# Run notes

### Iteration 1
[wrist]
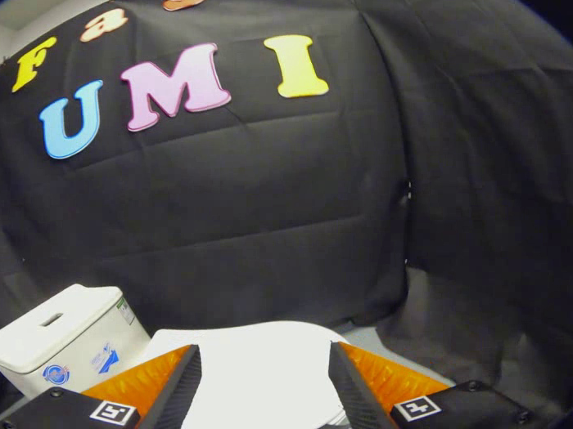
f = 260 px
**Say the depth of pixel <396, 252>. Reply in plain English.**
Pixel <396, 252> appears at a camera distance of 1.020 m.


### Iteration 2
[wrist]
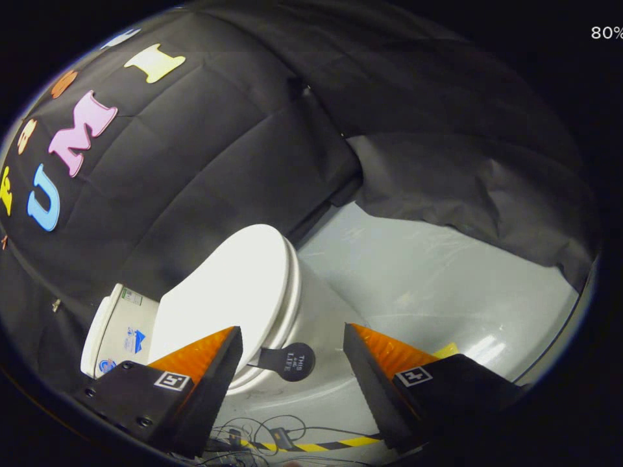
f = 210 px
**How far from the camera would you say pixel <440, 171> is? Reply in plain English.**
The image puts pixel <440, 171> at a depth of 0.590 m.

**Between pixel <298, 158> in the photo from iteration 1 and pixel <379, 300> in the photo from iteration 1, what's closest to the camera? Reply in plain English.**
Between pixel <298, 158> in the photo from iteration 1 and pixel <379, 300> in the photo from iteration 1, the one that comes first in depth is pixel <298, 158> in the photo from iteration 1.

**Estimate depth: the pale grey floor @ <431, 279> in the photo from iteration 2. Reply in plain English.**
The image puts the pale grey floor @ <431, 279> in the photo from iteration 2 at a depth of 0.658 m.

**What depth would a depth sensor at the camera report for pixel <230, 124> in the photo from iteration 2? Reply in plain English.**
The estimated depth of pixel <230, 124> in the photo from iteration 2 from the camera is 0.625 m.

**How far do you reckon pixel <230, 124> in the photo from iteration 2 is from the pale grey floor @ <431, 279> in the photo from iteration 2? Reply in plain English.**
The actual distance between pixel <230, 124> in the photo from iteration 2 and the pale grey floor @ <431, 279> in the photo from iteration 2 is close to 0.977 m.

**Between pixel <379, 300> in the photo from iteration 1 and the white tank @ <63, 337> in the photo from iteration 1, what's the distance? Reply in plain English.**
The direct distance between pixel <379, 300> in the photo from iteration 1 and the white tank @ <63, 337> in the photo from iteration 1 works out to 1.156 m.

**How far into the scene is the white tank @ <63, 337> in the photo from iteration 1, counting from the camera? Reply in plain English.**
The range from the camera to the white tank @ <63, 337> in the photo from iteration 1 is 0.278 m.

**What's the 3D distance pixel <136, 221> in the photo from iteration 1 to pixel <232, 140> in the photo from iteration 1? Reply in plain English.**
The Euclidean distance from pixel <136, 221> in the photo from iteration 1 to pixel <232, 140> in the photo from iteration 1 measures 0.469 m.

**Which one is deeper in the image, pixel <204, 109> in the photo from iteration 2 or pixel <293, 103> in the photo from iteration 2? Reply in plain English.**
Of pixel <293, 103> in the photo from iteration 2 and pixel <204, 109> in the photo from iteration 2, the camera is farther from pixel <293, 103> in the photo from iteration 2.

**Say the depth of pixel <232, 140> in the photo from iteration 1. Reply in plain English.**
Looking through the camera, pixel <232, 140> in the photo from iteration 1 is about 0.817 m away.

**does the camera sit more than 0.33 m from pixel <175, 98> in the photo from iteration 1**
yes

